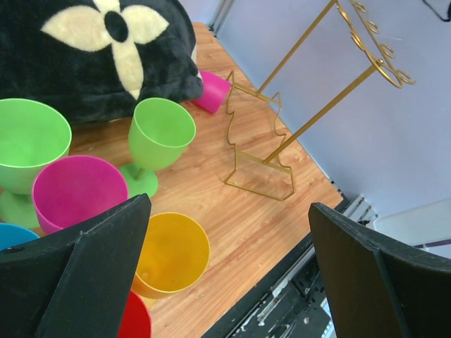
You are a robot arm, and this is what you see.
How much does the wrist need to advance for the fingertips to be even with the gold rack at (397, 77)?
29.8 cm
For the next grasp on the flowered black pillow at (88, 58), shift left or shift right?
Left
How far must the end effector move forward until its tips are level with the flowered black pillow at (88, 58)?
24.0 cm
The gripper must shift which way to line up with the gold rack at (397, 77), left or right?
Right
